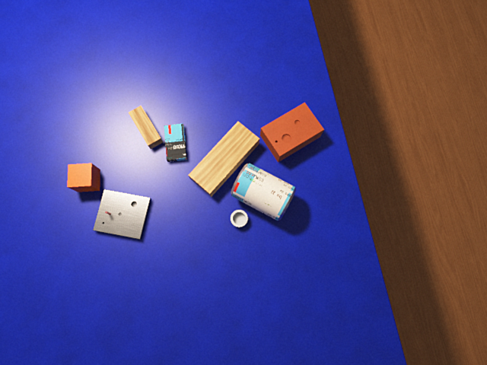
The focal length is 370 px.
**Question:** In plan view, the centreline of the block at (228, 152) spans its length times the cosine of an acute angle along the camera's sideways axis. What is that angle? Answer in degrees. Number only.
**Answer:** 49

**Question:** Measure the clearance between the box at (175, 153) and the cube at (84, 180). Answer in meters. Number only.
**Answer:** 0.14

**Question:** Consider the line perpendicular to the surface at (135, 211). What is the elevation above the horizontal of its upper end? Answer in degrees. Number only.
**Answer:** 90

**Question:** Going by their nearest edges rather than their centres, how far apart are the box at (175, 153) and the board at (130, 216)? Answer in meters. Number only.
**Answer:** 0.08

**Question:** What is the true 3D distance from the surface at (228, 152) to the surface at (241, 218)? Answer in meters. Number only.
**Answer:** 0.14

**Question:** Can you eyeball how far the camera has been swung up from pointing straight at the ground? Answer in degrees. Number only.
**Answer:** 14

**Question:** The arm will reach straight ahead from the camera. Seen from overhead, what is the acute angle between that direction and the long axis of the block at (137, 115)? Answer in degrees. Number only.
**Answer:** 31

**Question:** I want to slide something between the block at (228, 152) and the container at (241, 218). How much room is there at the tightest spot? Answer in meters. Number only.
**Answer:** 0.06

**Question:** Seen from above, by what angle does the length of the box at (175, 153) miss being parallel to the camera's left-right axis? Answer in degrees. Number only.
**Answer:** 83

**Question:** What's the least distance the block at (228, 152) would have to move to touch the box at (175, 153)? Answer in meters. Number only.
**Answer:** 0.03

